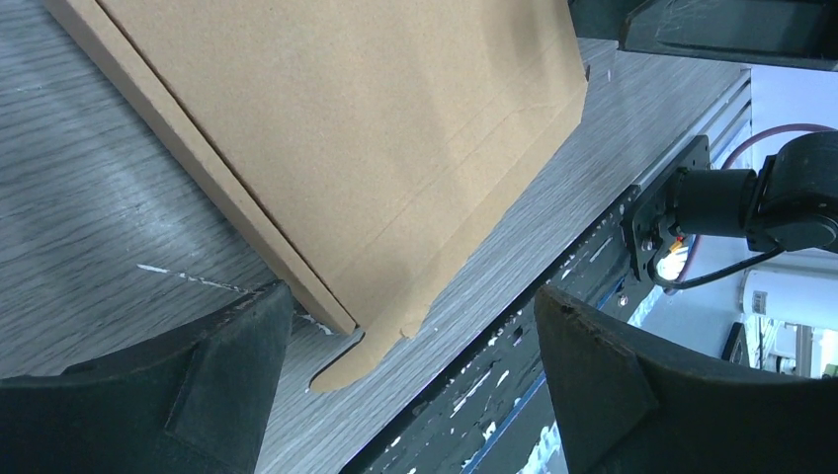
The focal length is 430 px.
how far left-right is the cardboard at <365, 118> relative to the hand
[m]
left: 0.017 metres
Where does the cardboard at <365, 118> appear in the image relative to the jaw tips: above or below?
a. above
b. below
a
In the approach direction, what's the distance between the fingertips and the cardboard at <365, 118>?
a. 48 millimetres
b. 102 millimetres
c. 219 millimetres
a
